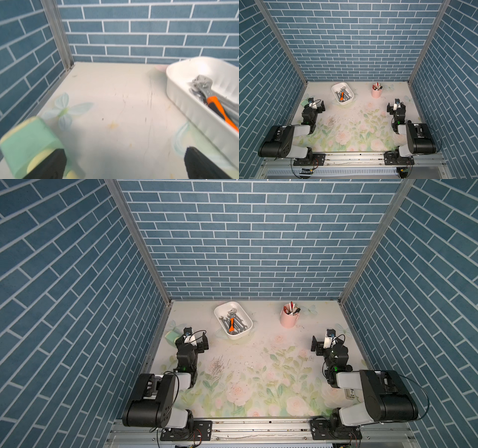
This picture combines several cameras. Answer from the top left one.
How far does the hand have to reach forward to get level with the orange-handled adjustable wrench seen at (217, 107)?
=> Roughly 6.0 inches.
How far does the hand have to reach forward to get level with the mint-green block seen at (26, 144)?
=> Roughly 1.7 inches.
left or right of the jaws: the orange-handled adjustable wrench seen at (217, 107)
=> Right, judging by the image.
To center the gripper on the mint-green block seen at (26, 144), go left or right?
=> Left.
